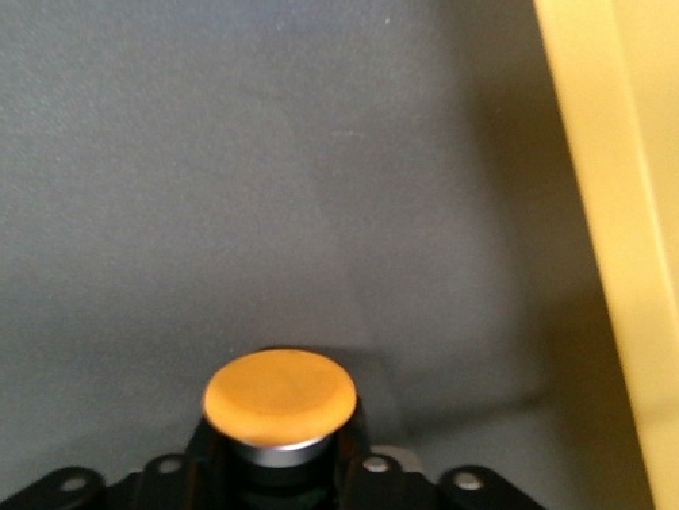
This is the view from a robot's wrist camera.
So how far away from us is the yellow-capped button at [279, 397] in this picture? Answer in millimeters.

The camera is 134 millimeters from the yellow-capped button at [279, 397].

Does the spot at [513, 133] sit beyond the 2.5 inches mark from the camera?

yes

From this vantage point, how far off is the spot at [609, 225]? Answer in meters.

Roughly 0.117 meters from the viewpoint.

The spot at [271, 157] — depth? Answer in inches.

5.6 inches or so.

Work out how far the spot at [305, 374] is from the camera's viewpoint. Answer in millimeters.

142 millimeters or so.

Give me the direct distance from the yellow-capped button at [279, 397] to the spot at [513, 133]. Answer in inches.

About 3.7 inches, straight-line.

